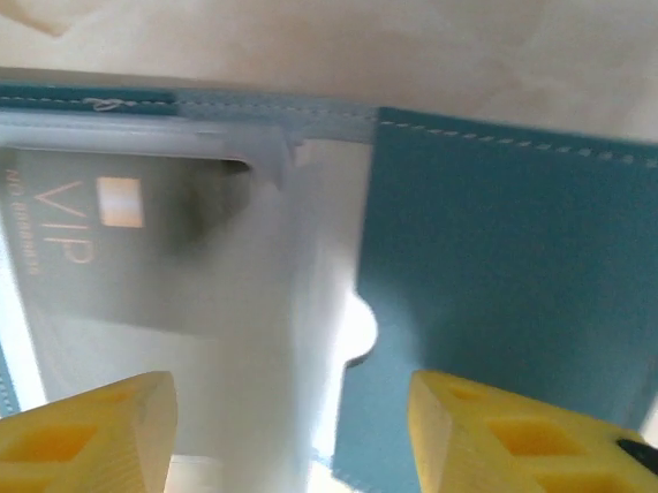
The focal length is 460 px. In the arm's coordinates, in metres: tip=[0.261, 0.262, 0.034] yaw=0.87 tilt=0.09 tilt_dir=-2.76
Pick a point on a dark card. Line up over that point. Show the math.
Dark card: pixel (118, 234)
Where the gripper would land: (299, 325)
Offset right in the image ≈ -0.043 m
Offset up in the image ≈ 0.024 m
Image right, in the arm's axes = (cos(yaw), sin(yaw)) = (cos(0.87), sin(0.87)) = (0.645, 0.764)
Image up, in the arm's axes = (-sin(yaw), cos(yaw)) = (-0.764, 0.645)
Move = offset right × image right + offset up × image up = -0.043 × (0.645, 0.764) + 0.024 × (-0.764, 0.645) = (-0.046, -0.017) m
Target = tip + move = (0.261, 0.262) + (-0.046, -0.017) = (0.215, 0.245) m
Distance to move = √((-0.046)² + (-0.017)²) = 0.049 m
Lined up before moving (within 0.02 m)? 0.049 ≥ 0.02, so no
